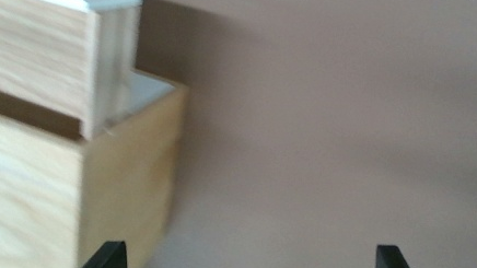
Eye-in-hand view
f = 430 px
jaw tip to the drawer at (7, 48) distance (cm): 40.5
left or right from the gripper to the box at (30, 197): left
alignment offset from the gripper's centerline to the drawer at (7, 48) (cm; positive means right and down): [-27.4, -8.0]
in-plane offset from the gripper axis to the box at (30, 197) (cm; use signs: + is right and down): [-21.8, 5.6]
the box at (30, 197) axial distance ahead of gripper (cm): 21.7
